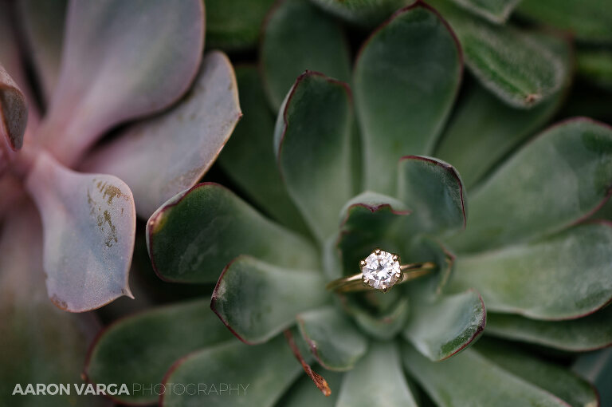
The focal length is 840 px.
the succulent leaf located at (217, 237) measured width	17 mm
the leaf with brown spot located at (84, 234) measured width	16 mm
length estimate for the gold ring band	19 mm
